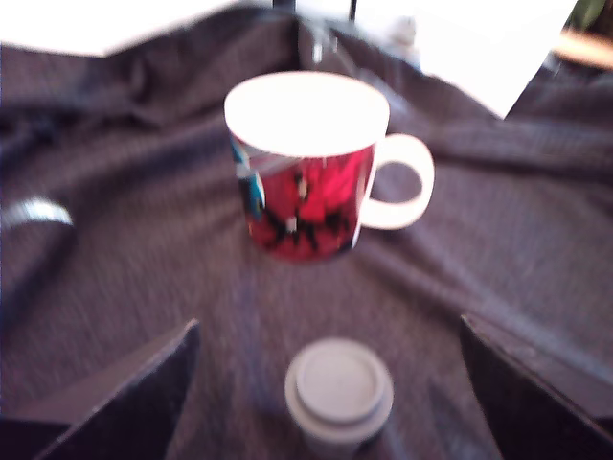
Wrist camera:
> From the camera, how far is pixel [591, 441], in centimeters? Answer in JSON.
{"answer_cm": 7.7}
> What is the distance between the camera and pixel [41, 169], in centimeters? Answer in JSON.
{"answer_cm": 28.7}
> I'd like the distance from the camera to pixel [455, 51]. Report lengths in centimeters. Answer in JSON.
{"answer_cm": 38.9}
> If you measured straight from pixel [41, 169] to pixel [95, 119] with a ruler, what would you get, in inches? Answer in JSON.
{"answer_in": 3.1}
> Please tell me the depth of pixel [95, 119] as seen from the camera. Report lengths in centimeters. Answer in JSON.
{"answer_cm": 34.9}
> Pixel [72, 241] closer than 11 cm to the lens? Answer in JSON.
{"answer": false}
